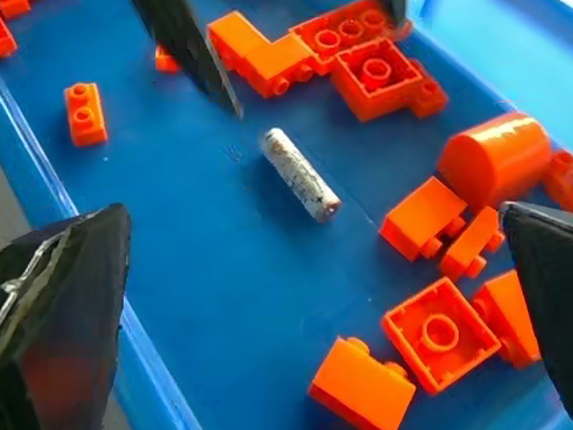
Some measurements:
The width of the orange brick at (370, 393) is 2.8 centimetres.
